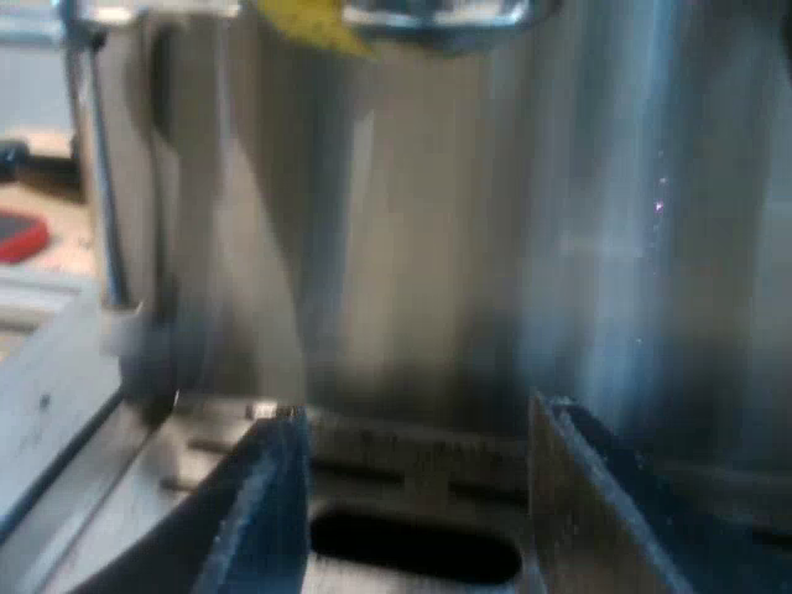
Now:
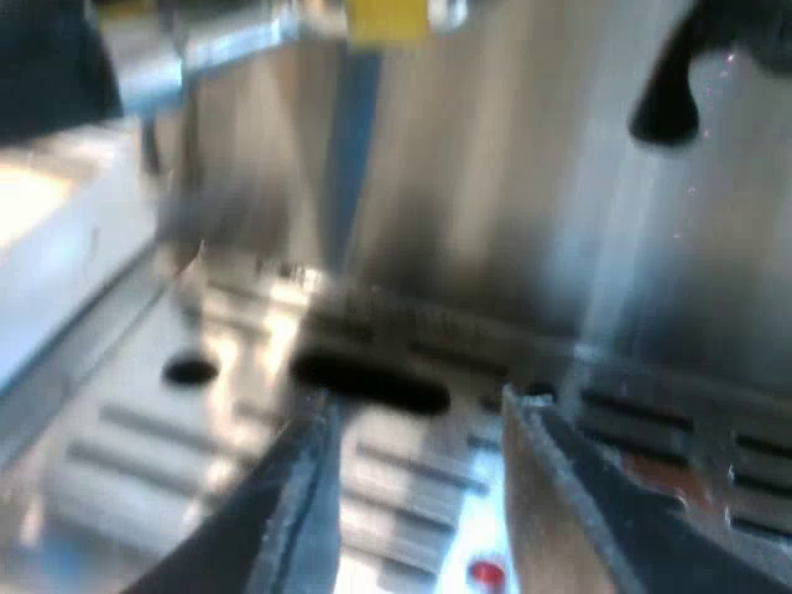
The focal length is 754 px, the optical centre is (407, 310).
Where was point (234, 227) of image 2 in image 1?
[214, 370]
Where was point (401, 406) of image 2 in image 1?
[457, 571]
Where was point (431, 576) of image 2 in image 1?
out of view
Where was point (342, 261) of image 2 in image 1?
[350, 395]
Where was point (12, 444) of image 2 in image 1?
out of view
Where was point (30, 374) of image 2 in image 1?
out of view
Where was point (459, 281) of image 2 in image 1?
[498, 400]
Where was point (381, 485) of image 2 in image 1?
out of view
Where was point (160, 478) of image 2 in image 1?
out of view
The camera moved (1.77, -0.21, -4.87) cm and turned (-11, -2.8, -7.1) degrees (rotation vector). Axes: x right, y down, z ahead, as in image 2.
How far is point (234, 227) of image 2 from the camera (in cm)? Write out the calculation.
Same point in image 1: (214, 370)
Lens distortion: small
With the camera's turn undone = (214, 370) rotated by (11, 2.8, 7.1) degrees = (255, 203)
Disparity in y = 203 - 227 = -24 px
Pixels from centre = 203 - 310 = -107 px
Depth = (focal length * move down - pixels from centre * move ahead) / disparity = (754 * (-0.21) - (-107) * (-4.87)) / (-24) = (-158.34 - 521.09) / (-24) = -679.43 / (-24) = 28.3 cm
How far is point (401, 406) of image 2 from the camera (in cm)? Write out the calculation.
Same point in image 1: (457, 571)
Lens distortion: small
With the camera's turn undone = (457, 571) rotated by (11, 2.8, 7.1) degrees = (468, 424)
Disparity in x = 468 - 401 = 67 px
Pixels from centre = 468 - 407 = 61 px
Depth = (focal length * move right - pixels from centre * move ahead) / disparity = (754 * 1.77 - 61 * (-4.87)) / 67 = (1334.58 - (-297.07)) / 67 = 1631.65 / 67 = 24.4 cm
